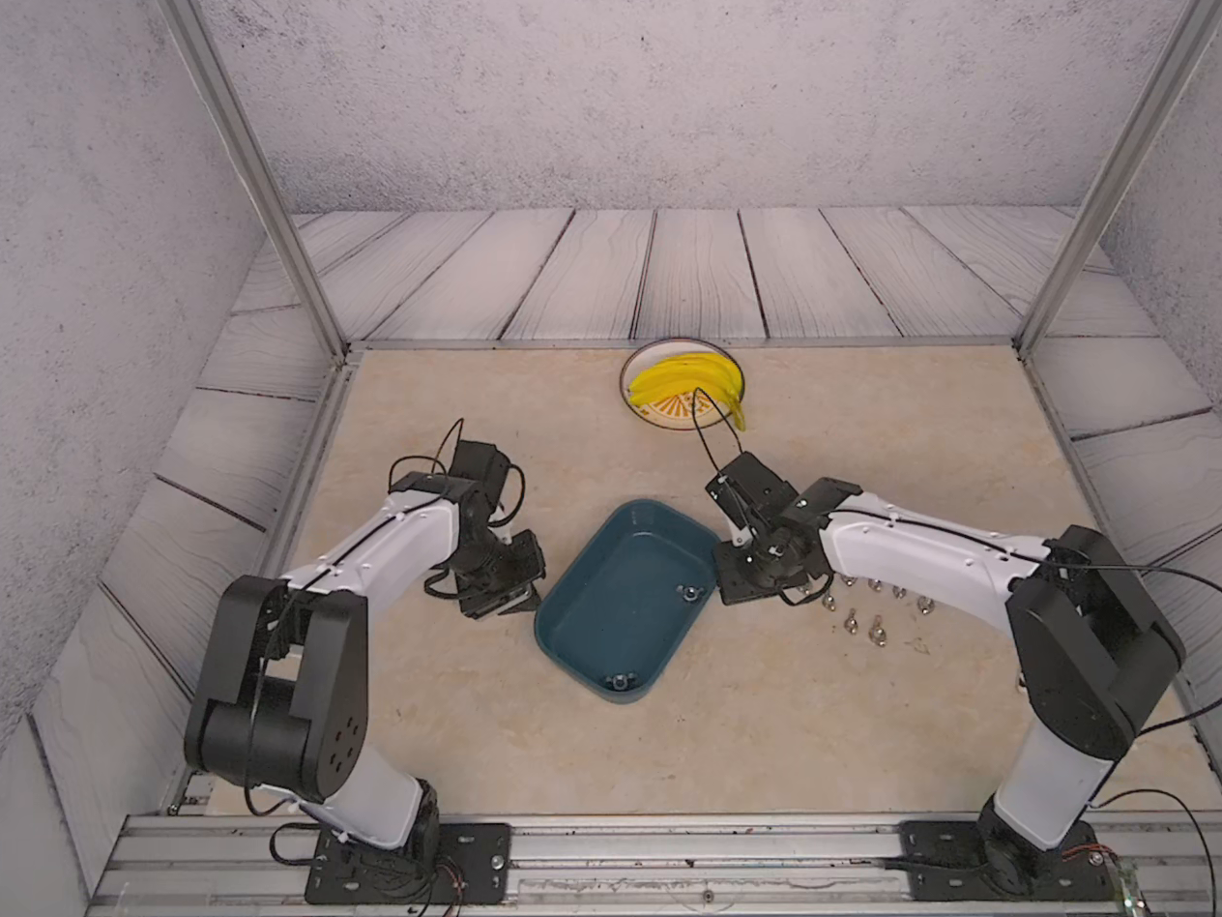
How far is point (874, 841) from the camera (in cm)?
77.3
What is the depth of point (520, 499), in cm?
81.0
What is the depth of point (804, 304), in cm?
122.1
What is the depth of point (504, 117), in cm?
97.4
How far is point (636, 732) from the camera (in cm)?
83.6
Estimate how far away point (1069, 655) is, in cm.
46.3
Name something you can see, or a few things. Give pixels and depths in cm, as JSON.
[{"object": "yellow banana bunch", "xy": [714, 374], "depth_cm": 111.9}, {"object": "aluminium mounting rail", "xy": [565, 866], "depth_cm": 76.1}]
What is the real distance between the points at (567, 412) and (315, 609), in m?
0.690
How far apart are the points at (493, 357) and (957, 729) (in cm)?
85.9
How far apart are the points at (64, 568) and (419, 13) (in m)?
0.703
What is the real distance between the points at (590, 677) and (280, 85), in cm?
83.6
